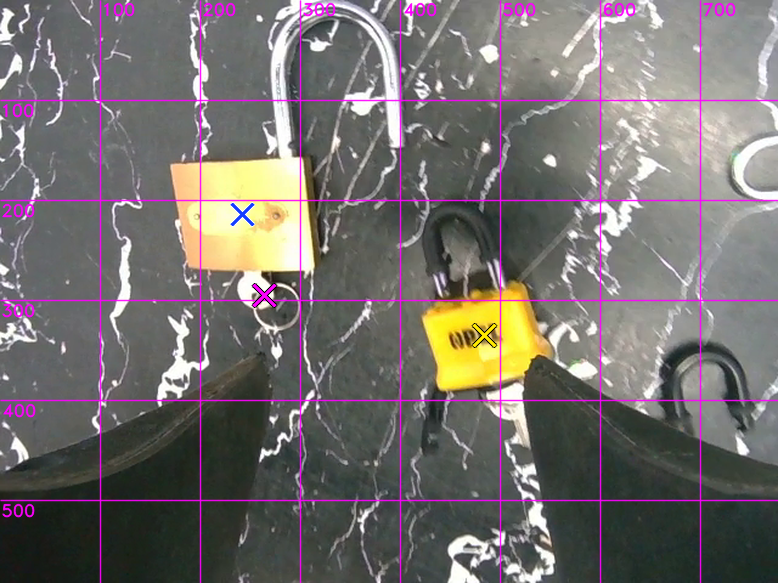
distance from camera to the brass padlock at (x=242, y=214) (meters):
0.24
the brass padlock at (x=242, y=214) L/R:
left
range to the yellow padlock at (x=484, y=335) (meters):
0.22
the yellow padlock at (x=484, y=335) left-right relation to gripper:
right
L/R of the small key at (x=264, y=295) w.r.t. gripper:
left
